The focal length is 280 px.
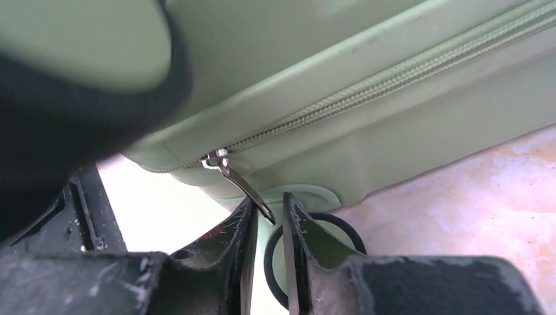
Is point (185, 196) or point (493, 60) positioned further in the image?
point (185, 196)

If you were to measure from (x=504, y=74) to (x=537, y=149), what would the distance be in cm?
9.0

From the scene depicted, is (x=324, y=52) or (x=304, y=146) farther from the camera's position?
(x=304, y=146)

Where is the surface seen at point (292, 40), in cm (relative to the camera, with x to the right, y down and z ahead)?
(0.5, -4.2, 10.0)

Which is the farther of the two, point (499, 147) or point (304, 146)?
point (499, 147)

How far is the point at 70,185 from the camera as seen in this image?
1.171 feet

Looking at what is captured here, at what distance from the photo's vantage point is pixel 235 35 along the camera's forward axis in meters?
0.096

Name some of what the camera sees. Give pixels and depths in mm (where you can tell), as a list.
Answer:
- zipper (394, 79): 115 mm
- black-rimmed wheel (341, 231)

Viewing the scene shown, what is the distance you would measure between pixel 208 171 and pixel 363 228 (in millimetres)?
117

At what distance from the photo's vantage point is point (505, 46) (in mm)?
117

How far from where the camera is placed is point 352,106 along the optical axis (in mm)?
122

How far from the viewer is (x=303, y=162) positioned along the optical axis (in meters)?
0.156

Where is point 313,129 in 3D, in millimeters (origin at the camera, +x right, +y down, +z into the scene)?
(16, -14, 133)

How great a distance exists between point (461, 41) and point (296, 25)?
0.225ft

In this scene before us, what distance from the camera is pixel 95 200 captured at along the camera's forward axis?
0.326 meters

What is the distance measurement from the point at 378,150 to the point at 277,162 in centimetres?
6.0

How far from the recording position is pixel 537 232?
161 millimetres

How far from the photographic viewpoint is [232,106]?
111 millimetres
